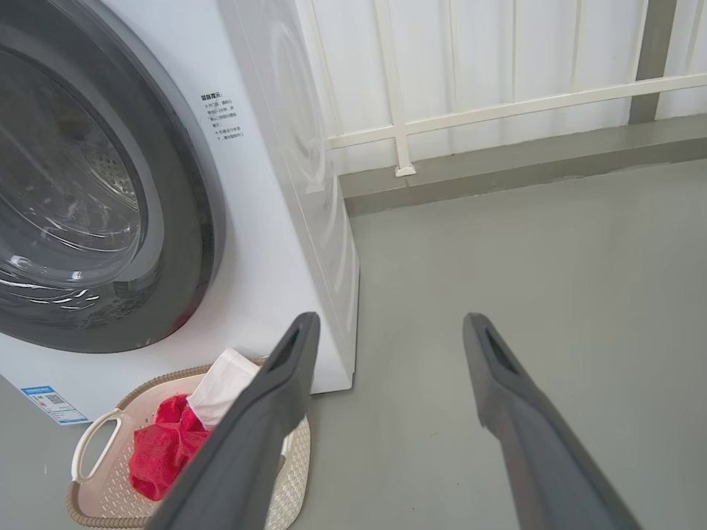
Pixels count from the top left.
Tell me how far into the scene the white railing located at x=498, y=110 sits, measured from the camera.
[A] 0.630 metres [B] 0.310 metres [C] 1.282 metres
C
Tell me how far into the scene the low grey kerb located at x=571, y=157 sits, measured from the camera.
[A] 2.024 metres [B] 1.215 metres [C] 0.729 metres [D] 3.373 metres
B
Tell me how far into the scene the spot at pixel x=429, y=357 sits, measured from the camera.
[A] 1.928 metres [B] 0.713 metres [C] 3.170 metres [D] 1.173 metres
B
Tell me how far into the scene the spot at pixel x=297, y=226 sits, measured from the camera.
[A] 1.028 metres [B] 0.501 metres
B
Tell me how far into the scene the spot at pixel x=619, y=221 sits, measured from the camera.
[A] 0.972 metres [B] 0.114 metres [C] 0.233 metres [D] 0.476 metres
A
